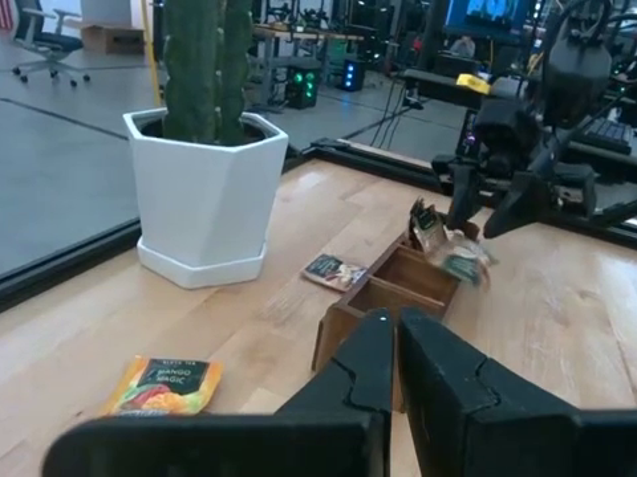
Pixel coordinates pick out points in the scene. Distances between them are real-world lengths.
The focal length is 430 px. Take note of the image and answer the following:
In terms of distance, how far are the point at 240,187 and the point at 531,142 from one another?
291 mm

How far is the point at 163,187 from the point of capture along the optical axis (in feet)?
1.183

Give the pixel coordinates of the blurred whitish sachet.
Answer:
[462, 259]

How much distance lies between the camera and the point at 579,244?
0.624 m

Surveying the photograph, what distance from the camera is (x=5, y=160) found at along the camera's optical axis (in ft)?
7.979

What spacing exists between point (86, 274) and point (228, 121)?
19.1cm

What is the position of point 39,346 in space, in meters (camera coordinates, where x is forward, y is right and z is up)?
(0.321, -0.199, -0.078)

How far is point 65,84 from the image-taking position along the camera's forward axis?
160.06 inches

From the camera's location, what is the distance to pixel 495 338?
396 mm

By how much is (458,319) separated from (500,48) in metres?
1.077

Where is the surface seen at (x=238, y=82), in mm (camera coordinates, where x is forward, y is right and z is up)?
(357, -65, 127)

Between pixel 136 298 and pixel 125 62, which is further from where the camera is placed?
pixel 125 62

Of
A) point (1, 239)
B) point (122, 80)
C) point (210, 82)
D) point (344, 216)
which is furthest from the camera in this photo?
point (122, 80)

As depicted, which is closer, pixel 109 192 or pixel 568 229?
pixel 568 229

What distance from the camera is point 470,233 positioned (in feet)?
1.546

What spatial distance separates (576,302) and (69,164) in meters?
2.692

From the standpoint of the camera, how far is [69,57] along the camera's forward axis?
14.285ft

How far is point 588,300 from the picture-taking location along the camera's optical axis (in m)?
0.483
